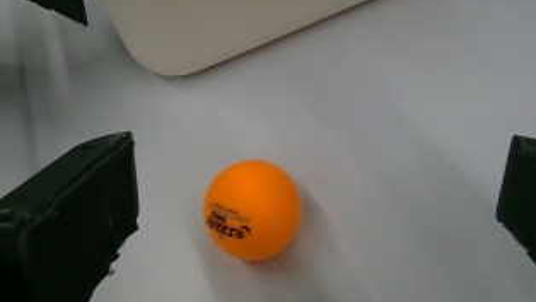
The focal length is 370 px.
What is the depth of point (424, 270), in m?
0.15
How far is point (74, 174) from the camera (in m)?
0.06
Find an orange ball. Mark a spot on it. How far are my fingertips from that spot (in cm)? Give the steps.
Where the fingertips would meet: at (308, 137), depth ≈ 11.2 cm
Orange ball: at (253, 205), depth ≈ 13.7 cm
Forward = object depth - fingertip depth = 13.7 - 11.2 = 2.5 cm
Right of the fingertips ≈ -1.8 cm
Down from the fingertips ≈ 2.7 cm
Distance = √(forward² + right² + down²) = √(2.5² + (-1.8)² + 2.7²) = 4.1 cm
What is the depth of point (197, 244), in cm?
16.8
